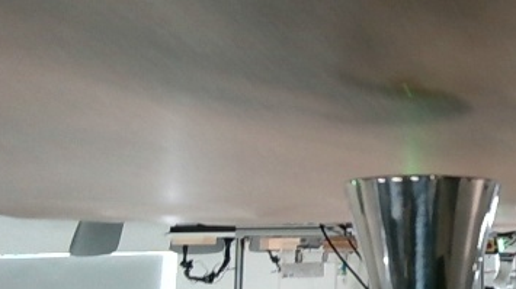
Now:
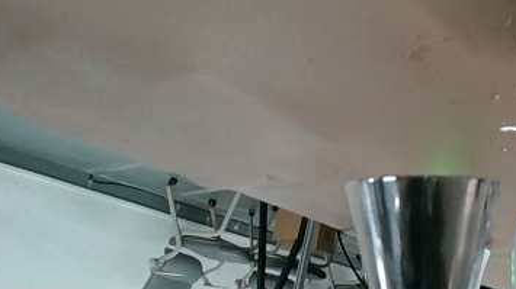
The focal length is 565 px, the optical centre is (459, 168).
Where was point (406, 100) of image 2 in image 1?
hidden
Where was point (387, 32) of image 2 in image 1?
hidden
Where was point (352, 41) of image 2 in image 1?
hidden
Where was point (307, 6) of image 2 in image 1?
hidden
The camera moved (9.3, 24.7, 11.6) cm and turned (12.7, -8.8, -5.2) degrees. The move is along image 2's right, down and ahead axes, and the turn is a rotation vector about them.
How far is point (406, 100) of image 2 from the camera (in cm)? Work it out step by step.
Same point in image 1: hidden, so can't triangulate
Estimated depth: about 48.7 cm
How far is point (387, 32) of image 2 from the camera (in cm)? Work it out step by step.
Same point in image 1: hidden, so can't triangulate
Estimated depth: about 39.1 cm
